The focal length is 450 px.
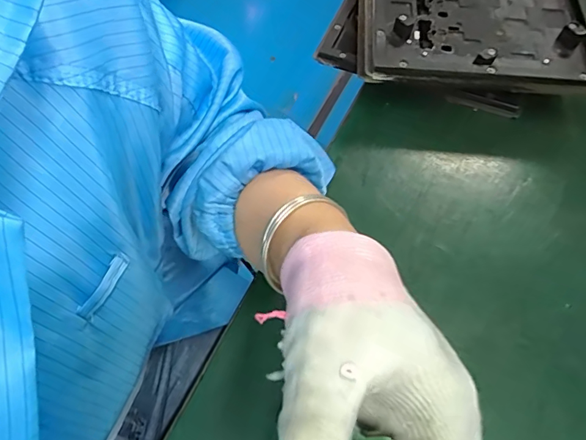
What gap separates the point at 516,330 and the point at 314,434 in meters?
0.243

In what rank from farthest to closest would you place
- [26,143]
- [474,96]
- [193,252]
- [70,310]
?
[474,96]
[193,252]
[70,310]
[26,143]

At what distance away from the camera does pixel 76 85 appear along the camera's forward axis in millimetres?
169

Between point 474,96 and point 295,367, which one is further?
point 474,96

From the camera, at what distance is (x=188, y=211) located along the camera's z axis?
0.298 meters

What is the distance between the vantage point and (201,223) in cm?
28.4

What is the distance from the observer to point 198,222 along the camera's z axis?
0.284 meters

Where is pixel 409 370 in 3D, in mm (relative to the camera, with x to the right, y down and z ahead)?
(39, 51, 165)

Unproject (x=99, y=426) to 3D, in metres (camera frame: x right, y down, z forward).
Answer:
(-0.106, 0.113, 0.240)

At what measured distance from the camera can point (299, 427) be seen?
0.506 feet

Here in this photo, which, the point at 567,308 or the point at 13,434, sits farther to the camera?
the point at 567,308

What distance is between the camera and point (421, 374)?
6.45 inches

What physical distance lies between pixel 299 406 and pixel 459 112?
360 mm

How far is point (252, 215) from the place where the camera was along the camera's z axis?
260mm

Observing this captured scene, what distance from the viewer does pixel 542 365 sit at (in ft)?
1.105

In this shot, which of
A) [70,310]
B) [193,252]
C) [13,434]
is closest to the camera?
[13,434]

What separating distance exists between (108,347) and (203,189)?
105mm

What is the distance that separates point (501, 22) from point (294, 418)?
412 mm

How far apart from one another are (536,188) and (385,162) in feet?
0.403

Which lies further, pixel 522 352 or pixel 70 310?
pixel 522 352

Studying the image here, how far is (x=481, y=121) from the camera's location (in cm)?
44.1

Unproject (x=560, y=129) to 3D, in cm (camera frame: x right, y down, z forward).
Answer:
(24.1, -8.5, 44.3)

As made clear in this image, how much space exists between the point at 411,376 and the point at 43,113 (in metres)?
0.171
